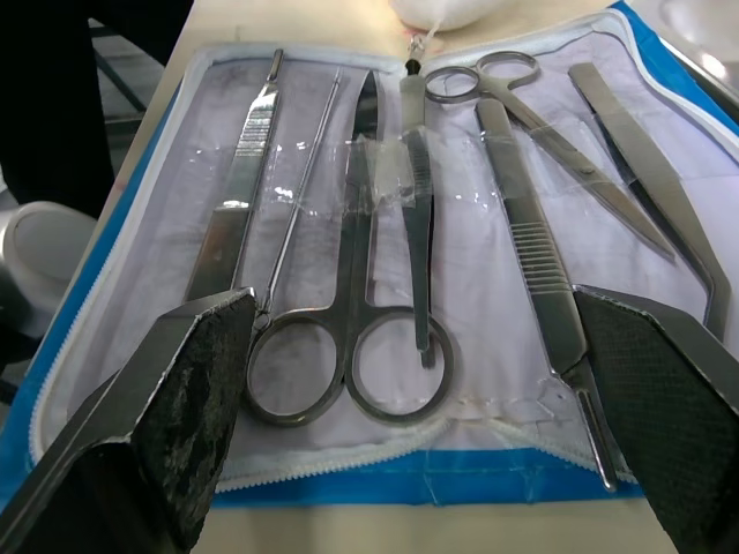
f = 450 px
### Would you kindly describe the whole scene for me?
An open, blue-edged zip pouch with a pale lining lies on a light-coloured surface, holding metal tools such as scissors, tweezers and scalpel-style handles. Clear plastic runs across the tools, and two dark gripper jaws reach in from the lower corners. Some dark and pale shapes can be seen in the background.

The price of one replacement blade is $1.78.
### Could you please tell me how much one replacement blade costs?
One replacement blade costs $1.78.

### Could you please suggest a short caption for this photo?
Dissection-style tools in an open pouch

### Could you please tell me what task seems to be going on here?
Possibly picking a tool from a kit

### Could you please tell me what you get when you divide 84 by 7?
Dividing 84 by 7 gives 12.

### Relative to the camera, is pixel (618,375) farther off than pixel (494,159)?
no

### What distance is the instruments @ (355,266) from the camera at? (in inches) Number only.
4

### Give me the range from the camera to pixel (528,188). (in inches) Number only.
5

